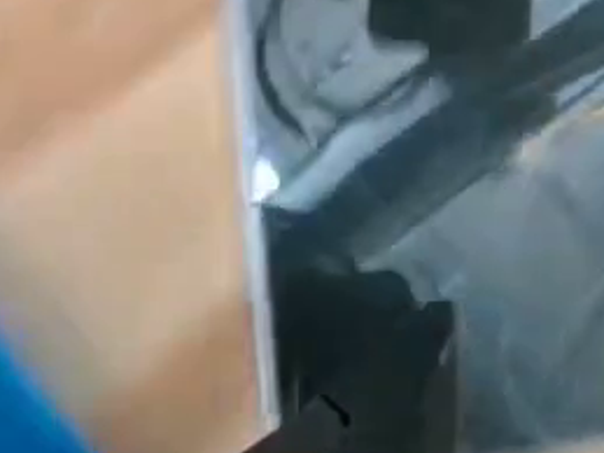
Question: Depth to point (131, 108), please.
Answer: The camera is 6.1 in from point (131, 108).

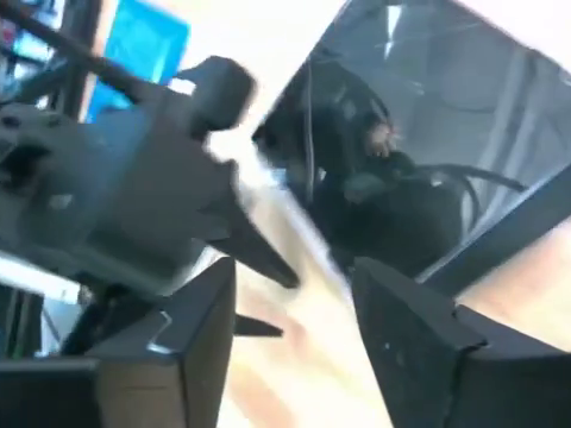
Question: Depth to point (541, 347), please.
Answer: The camera is 2.4 in from point (541, 347).

